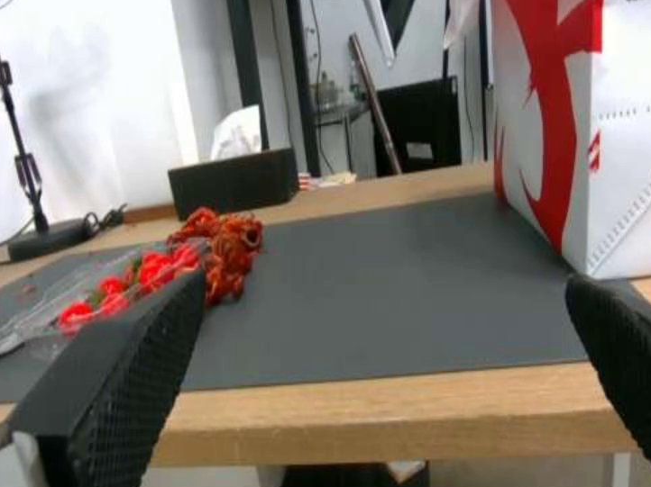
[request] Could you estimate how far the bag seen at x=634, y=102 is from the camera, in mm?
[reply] 295 mm
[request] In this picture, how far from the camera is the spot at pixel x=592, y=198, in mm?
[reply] 310 mm
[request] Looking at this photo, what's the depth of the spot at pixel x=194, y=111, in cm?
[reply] 96.0 cm
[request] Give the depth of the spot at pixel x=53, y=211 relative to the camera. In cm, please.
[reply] 107.4 cm
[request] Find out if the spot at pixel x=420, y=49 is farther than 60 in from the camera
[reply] yes
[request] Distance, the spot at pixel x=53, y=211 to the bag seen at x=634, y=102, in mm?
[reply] 1159 mm
